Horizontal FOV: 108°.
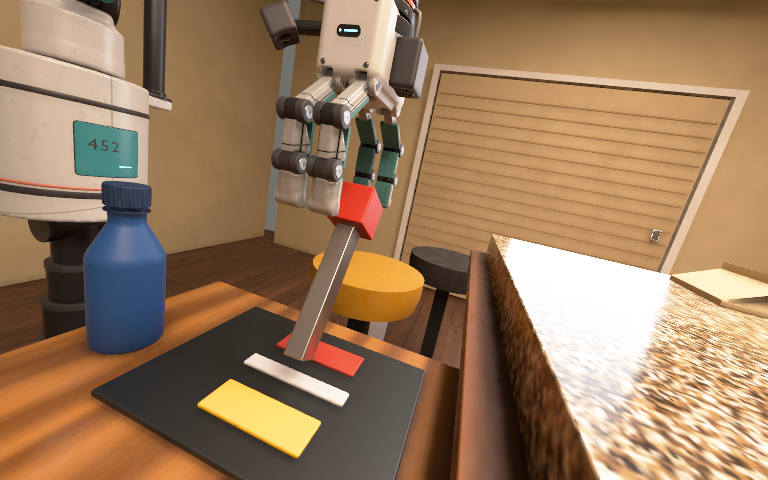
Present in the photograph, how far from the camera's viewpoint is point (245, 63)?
2807mm

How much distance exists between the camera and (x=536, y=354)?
197mm

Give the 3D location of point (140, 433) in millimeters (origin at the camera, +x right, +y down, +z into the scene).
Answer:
(-167, 133, 193)

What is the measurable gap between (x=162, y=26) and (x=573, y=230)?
284.1 centimetres

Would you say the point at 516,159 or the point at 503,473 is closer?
the point at 503,473

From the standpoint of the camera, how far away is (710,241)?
222.3 centimetres

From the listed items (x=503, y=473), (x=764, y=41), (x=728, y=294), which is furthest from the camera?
(x=764, y=41)

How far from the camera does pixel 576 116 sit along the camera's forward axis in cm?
230.2

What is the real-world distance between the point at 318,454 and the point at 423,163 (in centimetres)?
271.7

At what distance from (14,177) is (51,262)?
254mm

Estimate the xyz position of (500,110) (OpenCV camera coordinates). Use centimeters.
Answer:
(101.6, -113.0, 246.1)

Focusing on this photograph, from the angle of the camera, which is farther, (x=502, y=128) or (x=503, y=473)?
(x=502, y=128)

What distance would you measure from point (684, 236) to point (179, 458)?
3.204 meters

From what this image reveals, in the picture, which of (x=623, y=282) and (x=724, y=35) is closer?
(x=623, y=282)

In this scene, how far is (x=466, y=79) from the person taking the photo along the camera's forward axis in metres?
2.505

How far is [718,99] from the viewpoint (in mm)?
2032

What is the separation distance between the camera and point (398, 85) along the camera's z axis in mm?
224

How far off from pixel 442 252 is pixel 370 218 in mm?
1325

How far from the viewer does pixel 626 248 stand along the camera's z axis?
2.335 metres

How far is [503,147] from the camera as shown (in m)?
2.498

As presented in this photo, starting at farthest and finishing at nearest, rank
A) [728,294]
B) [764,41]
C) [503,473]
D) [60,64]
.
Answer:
1. [764,41]
2. [60,64]
3. [728,294]
4. [503,473]

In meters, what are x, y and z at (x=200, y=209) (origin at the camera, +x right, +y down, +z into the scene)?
(-1.783, -0.296, 2.742)

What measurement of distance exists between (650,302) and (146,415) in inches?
21.54
